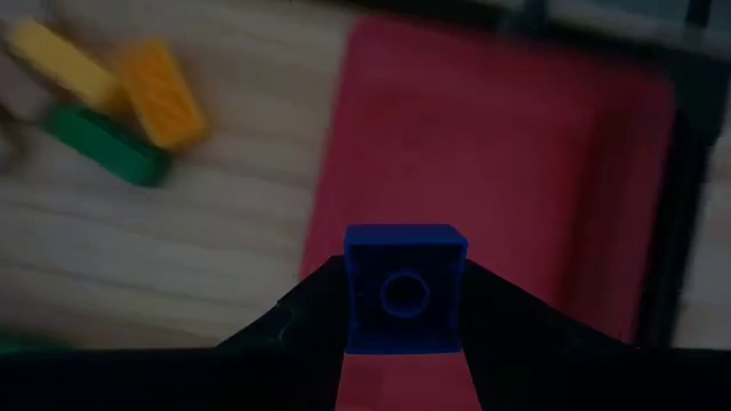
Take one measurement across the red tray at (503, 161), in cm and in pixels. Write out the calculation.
Real span ≈ 22.3 cm
Edge pixels: (331, 140), (654, 206)
Span in the image = √((654 - 331)² + (206 - 140)²) = 330 px
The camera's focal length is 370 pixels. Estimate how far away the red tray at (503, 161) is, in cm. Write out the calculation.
Distance from the camera = focal length × real span / span in the image = 370 × 22.3 / 330 = 25.0 cm
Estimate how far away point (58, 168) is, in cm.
25.6
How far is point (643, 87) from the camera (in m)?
0.253
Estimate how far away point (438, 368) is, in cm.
26.4
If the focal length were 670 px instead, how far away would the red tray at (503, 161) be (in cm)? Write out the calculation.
Distance from the camera = focal length × real span / span in the image = 670 × 22.3 / 330 = 45.3 cm
